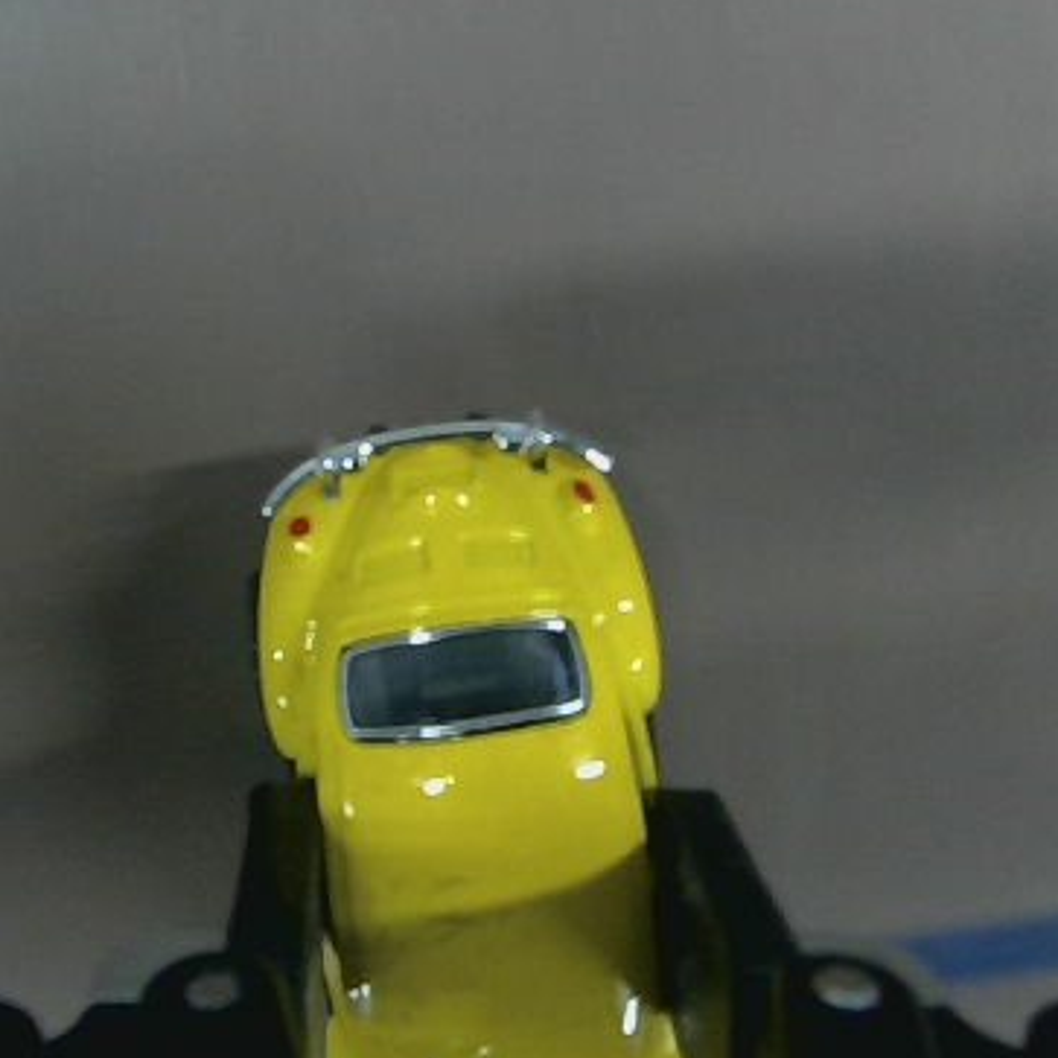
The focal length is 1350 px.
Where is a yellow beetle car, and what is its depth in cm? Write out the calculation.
Location: (459, 616)
Opposite edges: (294, 764), (652, 744)
Apparent size = √((652 - 294)² + (764 - 744)²) = 359 px
Physical size ≈ 3.9 cm
Distance from the camera = focal length · physical size / apparent size = 1350 · 3.9 / 359 = 14.7 cm
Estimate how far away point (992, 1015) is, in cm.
22.4
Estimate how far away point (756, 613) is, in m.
0.203
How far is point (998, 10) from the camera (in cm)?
18.2
